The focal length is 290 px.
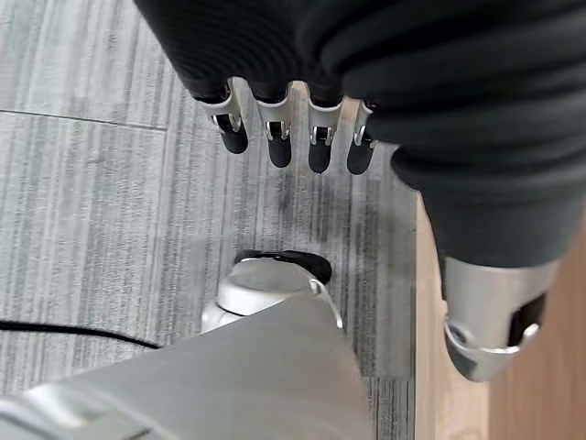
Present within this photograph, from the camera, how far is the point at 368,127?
0.08 metres

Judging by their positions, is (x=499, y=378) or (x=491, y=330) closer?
(x=491, y=330)

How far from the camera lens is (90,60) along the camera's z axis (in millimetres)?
561

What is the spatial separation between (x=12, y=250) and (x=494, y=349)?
71.6 cm

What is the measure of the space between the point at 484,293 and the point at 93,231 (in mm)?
630

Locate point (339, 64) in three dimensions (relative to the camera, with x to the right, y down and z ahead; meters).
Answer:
(0.009, -0.038, 0.064)

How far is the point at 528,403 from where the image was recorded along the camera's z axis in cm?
54.9

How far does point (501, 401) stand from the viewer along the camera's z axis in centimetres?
54.4

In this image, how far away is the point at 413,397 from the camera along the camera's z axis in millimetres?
592

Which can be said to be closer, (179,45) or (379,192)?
(179,45)

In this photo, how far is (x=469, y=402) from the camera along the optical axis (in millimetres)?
539

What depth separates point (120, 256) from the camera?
536 mm

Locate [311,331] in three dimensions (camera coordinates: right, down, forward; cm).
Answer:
(0.8, 6.5, 19.7)

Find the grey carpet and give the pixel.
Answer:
(92, 184)

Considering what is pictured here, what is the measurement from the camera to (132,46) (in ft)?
1.89

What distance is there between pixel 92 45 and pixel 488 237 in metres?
0.77

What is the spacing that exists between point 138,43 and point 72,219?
1.225ft

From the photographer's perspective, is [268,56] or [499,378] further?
[499,378]
